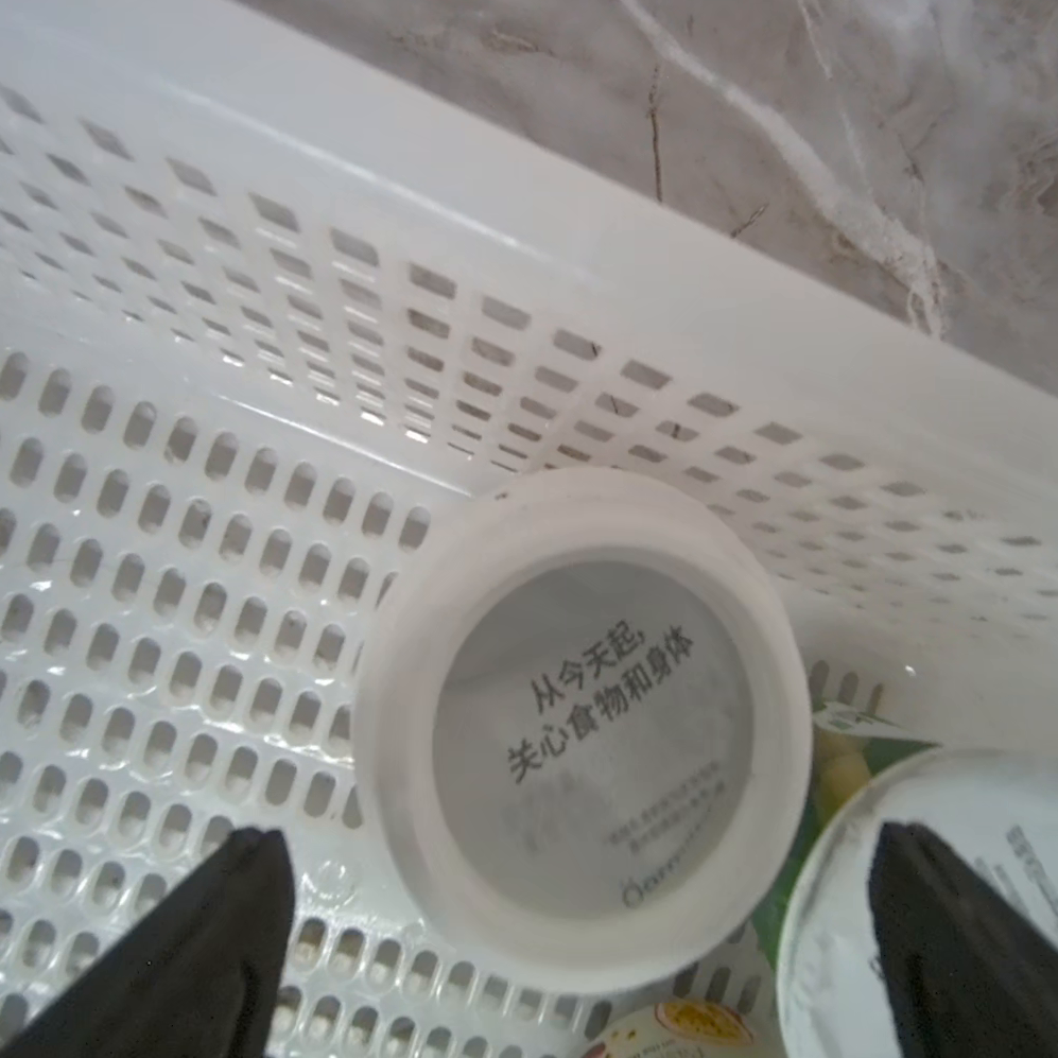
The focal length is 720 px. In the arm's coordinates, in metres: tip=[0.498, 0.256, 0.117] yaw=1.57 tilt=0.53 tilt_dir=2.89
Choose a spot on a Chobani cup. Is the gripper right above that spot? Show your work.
Chobani cup: at (675, 1050)
Going straight down, the gripper lands at: (539, 688)
Gap right in the picture ≈ 0.031 m
Gap up in the picture ≈ -0.075 m
Picture right, in the arm's axes = (cos(yaw), sin(yaw)) = (cos(1.57), sin(1.57)) = (0.001, 1.000)
Picture up, in the arm's axes = (-sin(yaw), cos(yaw)) = (-1.000, 0.001)
Move = gap right × picture right + gap up × picture up = 0.031 × (0.001, 1.000) + (-0.075) × (-1.000, 0.001) = (0.075, 0.031) m
Goal = tip + move = (0.498, 0.256) + (0.075, 0.031) = (0.573, 0.287) m
Length of the move = √(0.075² + 0.031²) = 0.081 m
Lined up (within 0.02 m)? 0.081 ≥ 0.02, so no
